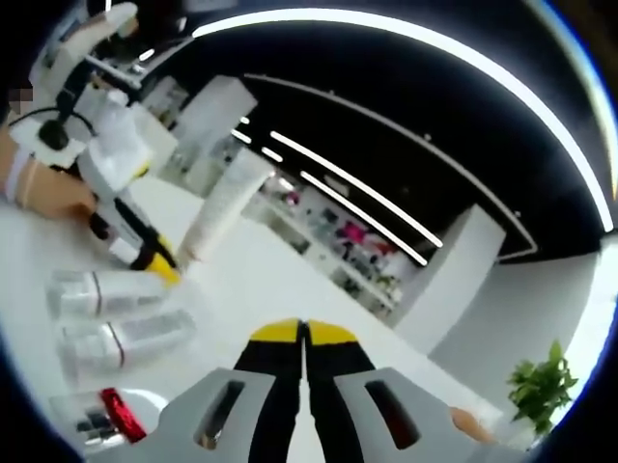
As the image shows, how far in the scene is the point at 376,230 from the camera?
4.865 meters

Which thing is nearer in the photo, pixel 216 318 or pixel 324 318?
pixel 216 318

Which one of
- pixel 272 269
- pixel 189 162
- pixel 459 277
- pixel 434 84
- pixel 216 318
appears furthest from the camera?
pixel 189 162

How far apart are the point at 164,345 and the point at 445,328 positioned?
2965mm

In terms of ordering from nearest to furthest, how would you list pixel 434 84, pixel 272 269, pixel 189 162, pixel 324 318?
pixel 324 318 → pixel 272 269 → pixel 434 84 → pixel 189 162

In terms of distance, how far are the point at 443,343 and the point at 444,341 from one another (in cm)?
4.0

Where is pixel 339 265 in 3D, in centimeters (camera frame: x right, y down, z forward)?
(38.2, 40.0, 231.8)

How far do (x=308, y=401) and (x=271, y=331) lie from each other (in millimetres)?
172

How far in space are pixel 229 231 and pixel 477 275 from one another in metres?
2.980

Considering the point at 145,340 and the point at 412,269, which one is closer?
the point at 145,340

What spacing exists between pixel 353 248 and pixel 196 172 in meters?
3.571

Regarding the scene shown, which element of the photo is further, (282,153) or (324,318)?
(282,153)

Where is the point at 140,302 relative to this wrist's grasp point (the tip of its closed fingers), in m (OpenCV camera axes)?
(-0.175, 0.015, 0.017)

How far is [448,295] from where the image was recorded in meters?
2.092

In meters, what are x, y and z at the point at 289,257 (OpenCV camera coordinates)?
(-0.069, 0.106, 0.825)

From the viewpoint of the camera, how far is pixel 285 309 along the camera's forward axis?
0.381 metres

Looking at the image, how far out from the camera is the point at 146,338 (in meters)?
0.113

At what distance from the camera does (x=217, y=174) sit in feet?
10.684

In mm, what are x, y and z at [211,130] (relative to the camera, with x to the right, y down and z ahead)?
(-2048, -2185, 3748)

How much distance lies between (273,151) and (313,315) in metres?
4.793

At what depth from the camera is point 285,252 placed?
86.7 centimetres

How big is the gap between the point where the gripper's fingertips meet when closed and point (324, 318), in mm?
378

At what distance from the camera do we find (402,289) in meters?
4.401

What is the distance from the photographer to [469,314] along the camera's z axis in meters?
2.558

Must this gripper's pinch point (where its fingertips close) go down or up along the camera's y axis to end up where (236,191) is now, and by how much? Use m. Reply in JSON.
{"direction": "up", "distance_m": 0.104}

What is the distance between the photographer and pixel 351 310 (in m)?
0.715

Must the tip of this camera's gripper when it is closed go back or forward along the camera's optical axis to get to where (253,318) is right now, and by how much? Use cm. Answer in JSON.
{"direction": "forward", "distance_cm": 15.1}
